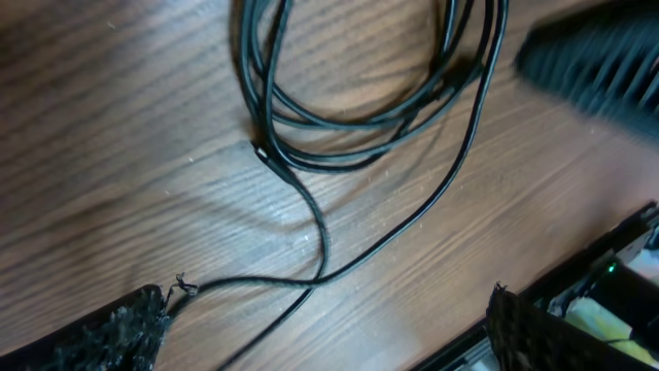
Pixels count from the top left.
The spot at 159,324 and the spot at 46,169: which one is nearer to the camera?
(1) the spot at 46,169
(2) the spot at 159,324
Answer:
(2) the spot at 159,324
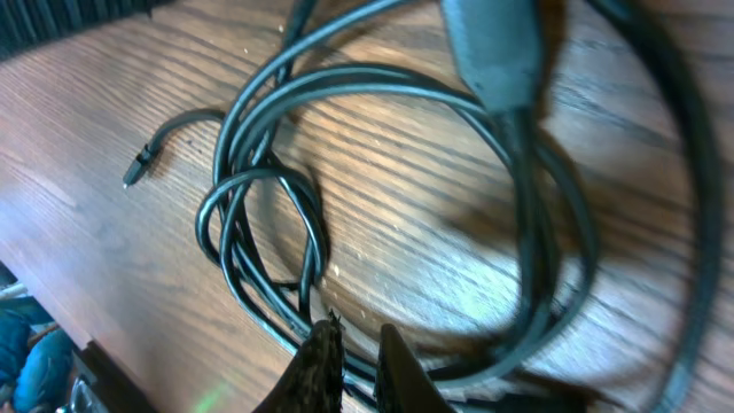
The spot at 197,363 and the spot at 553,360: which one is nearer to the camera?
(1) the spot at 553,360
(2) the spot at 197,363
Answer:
(1) the spot at 553,360
